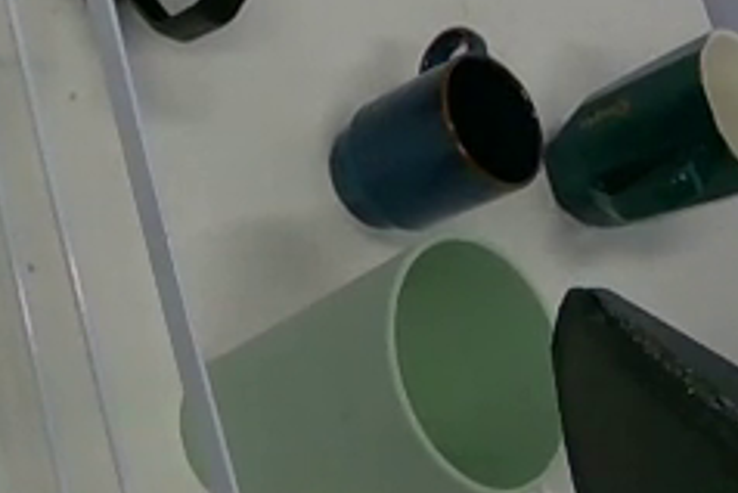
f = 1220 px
Operator: Which way would a fan aimed from the dark green mug seen at [689, 131] at the navy mug seen at [451, 141] push the air, right or left as seen by the camera?
Robot: left
Operator: Numbering them 1 and 2 from the right in this photo, which gets number 1, the dark green mug seen at [689, 131] or the mint green tumbler?
Robot: the dark green mug
